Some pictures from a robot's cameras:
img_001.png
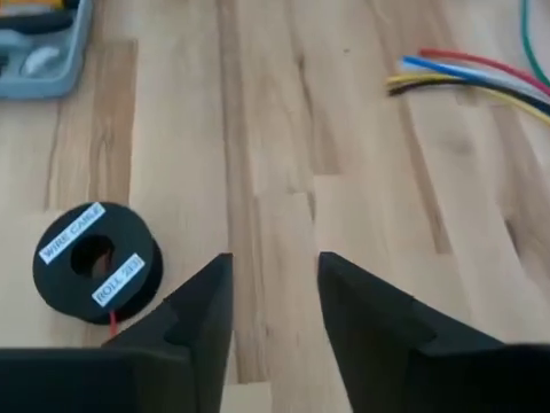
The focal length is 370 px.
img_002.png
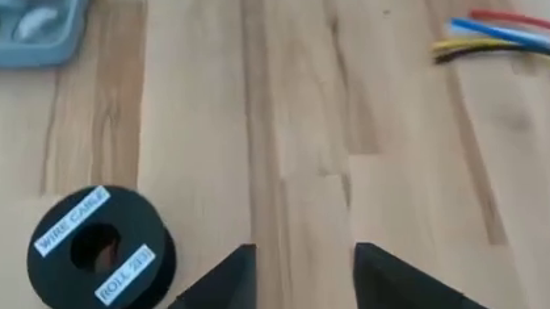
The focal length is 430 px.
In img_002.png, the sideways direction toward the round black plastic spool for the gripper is left.
